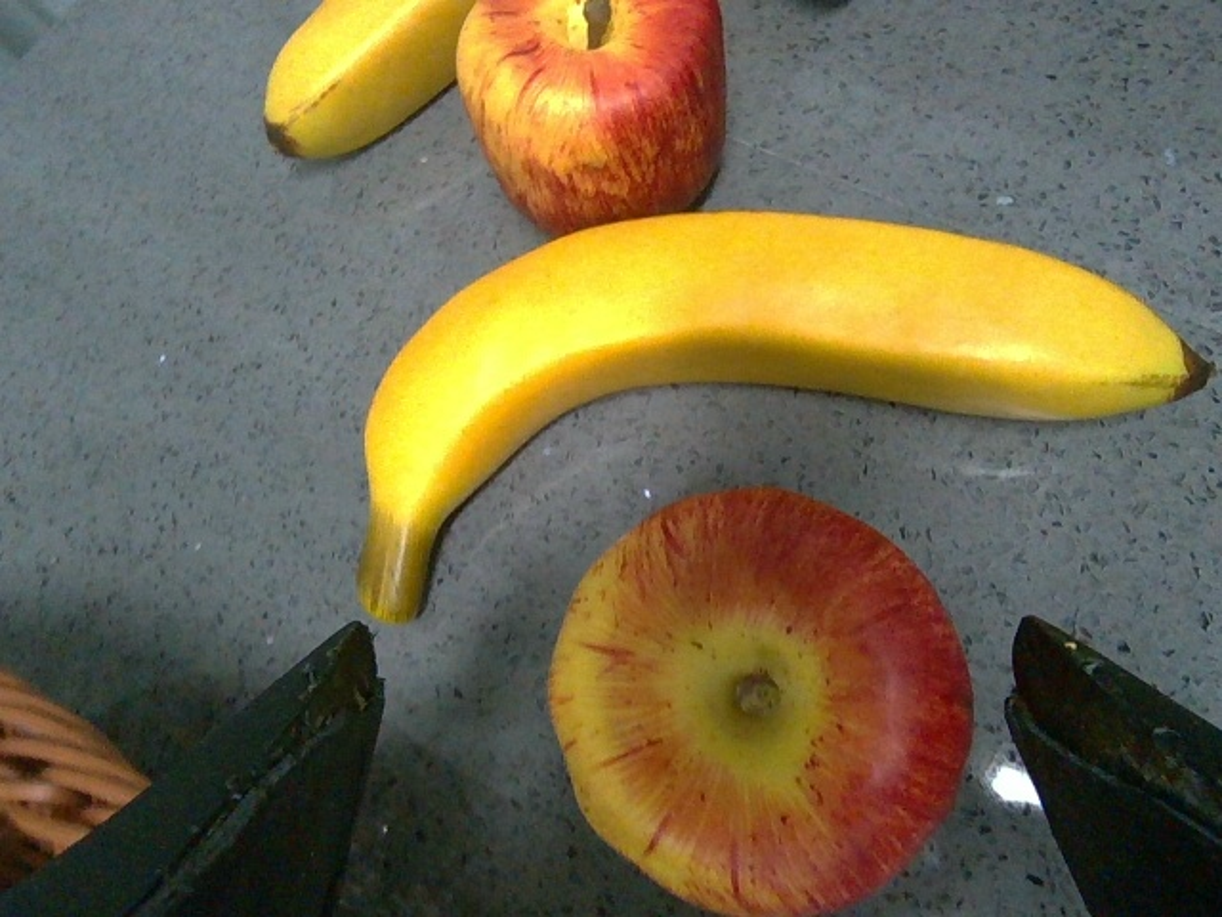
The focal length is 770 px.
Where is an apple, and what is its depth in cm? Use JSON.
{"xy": [760, 682], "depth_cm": 11.4}
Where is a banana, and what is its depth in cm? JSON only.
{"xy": [854, 306], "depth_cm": 16.2}
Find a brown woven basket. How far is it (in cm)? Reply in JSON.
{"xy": [65, 778], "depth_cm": 13.1}
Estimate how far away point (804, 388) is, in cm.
19.5
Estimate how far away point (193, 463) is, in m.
0.235
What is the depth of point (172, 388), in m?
0.249
